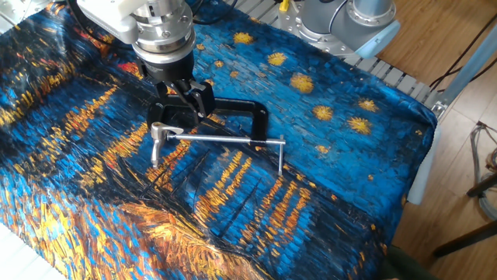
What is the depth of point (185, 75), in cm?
53.1
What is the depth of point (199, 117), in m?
0.606
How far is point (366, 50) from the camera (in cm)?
86.9
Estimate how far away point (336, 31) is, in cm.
91.4
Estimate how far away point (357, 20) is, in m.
0.832
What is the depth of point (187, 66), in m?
0.523
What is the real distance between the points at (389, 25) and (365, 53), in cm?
8.1
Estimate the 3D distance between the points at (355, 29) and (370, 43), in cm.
5.0
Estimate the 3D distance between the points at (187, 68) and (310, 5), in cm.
54.1
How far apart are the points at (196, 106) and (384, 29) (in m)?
0.517
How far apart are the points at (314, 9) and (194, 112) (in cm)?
51.9
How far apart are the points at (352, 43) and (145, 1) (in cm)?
61.6
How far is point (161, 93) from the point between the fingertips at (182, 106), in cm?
4.5
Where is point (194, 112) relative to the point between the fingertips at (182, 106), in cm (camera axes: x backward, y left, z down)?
4.9, -3.0, 1.4
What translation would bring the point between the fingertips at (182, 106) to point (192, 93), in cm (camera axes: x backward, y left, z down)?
6.5, -2.8, -1.5
